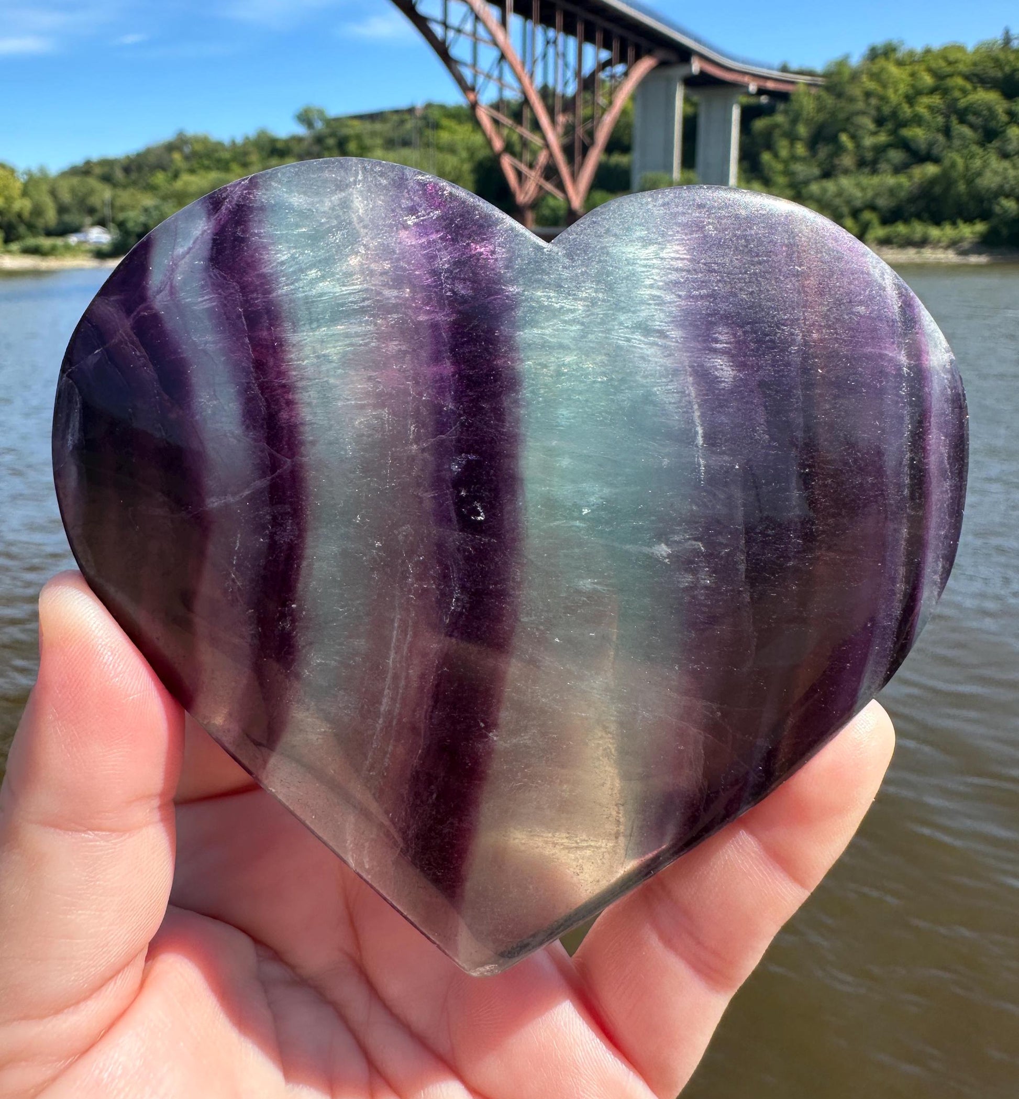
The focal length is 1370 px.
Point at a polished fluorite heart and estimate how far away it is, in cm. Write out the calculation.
Position in the image: (508, 516)
Endpoints: (54, 463), (950, 562)
Span in the image = √((950 − 54)² + (562 − 463)²) = 901 px
Physical span ≈ 10.4 cm
Distance = focal length × physical span / span in the image = 1370 × 10.4 / 901 = 15.8 cm
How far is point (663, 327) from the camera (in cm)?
15.9
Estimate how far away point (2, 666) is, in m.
0.19
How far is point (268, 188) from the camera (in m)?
0.16
